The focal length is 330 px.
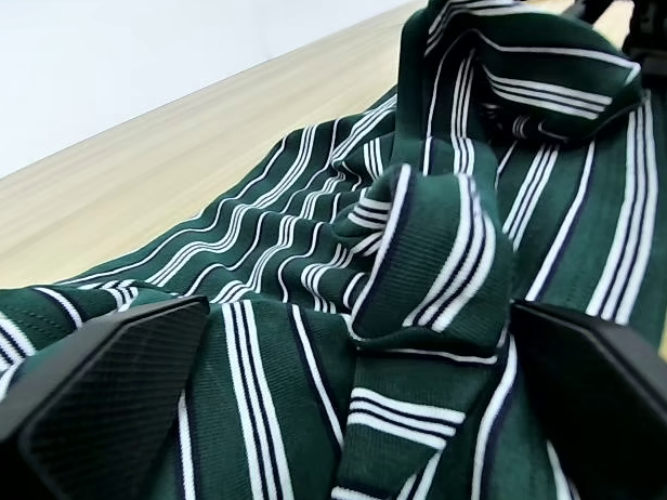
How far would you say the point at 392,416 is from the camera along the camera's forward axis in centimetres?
7.6

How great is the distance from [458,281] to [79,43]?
72.0 centimetres

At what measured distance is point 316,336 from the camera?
0.326ft

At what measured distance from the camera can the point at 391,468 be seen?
0.072 metres

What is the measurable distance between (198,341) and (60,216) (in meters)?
0.327

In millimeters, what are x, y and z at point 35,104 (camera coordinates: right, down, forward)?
(-452, -220, 526)

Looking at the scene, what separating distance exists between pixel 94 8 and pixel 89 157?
270mm

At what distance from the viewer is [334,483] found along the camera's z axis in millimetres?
78

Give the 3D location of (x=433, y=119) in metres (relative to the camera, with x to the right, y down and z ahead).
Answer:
(0.050, -0.064, 0.166)

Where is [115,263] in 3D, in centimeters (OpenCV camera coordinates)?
(-13.4, 0.9, 20.8)

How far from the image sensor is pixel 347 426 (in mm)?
81

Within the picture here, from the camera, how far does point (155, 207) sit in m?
0.282

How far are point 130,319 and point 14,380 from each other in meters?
0.049

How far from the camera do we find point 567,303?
0.338ft

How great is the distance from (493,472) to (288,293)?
3.70 inches

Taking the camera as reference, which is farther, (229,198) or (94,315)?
(229,198)

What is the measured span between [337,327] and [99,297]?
0.085 meters

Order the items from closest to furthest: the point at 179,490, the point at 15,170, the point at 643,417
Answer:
the point at 643,417
the point at 179,490
the point at 15,170

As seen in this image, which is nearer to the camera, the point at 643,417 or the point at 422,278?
the point at 643,417

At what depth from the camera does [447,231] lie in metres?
0.084

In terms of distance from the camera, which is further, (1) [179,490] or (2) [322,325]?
(2) [322,325]

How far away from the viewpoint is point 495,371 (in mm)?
75

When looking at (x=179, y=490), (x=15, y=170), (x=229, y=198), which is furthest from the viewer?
(x=15, y=170)
